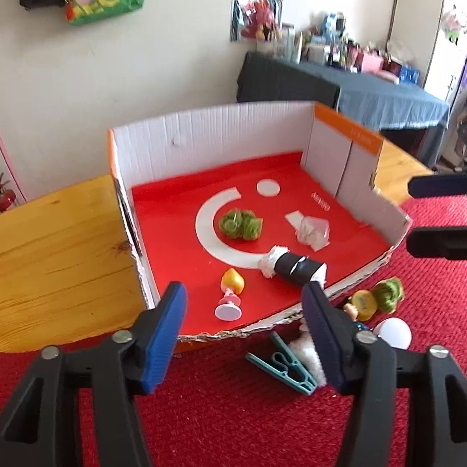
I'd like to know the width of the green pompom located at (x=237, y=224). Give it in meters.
approx. 0.034 meters
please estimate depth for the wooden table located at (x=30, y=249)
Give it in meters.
approx. 0.261 meters
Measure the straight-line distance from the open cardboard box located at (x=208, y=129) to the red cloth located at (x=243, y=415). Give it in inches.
approx. 12.1 inches
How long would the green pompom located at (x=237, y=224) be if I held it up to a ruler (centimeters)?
approx. 4.9 centimeters
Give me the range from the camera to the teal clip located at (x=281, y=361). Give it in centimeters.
approx. 19.3 centimeters
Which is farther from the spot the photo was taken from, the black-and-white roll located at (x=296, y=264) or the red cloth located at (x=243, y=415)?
the black-and-white roll
